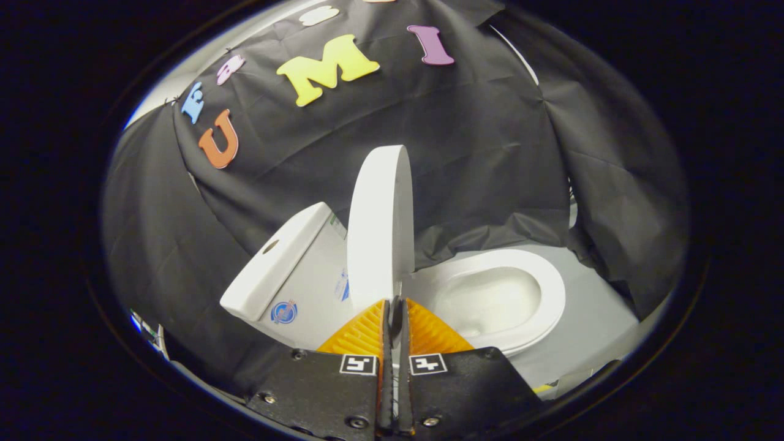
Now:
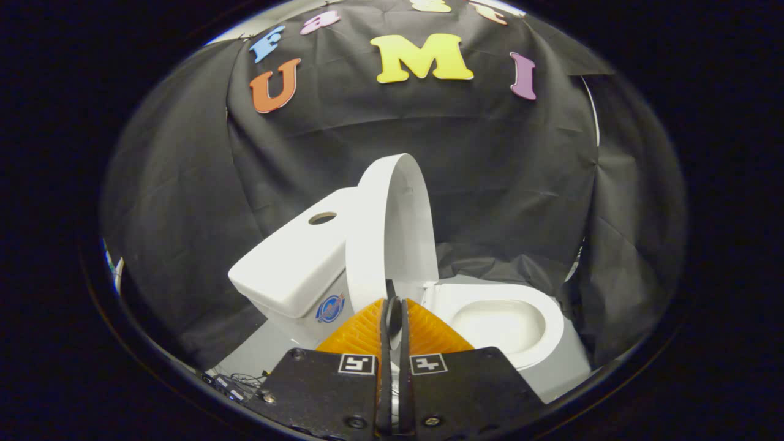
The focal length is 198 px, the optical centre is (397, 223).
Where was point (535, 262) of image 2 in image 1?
[529, 217]
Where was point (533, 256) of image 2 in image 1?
[525, 212]
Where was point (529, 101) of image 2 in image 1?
[449, 66]
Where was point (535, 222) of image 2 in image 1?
[512, 178]
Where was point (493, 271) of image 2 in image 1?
[490, 238]
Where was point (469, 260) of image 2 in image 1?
[463, 235]
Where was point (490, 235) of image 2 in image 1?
[474, 205]
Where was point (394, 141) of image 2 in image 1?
[339, 153]
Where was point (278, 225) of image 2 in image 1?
hidden
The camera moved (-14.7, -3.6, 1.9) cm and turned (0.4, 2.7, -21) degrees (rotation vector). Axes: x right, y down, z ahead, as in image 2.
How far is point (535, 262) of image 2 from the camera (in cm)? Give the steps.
Same point in image 1: (529, 217)
Lens distortion: too large to triangulate
Depth: about 97.9 cm
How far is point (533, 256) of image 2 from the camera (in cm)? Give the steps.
Same point in image 1: (525, 212)
Lens distortion: too large to triangulate
Depth: about 98.4 cm
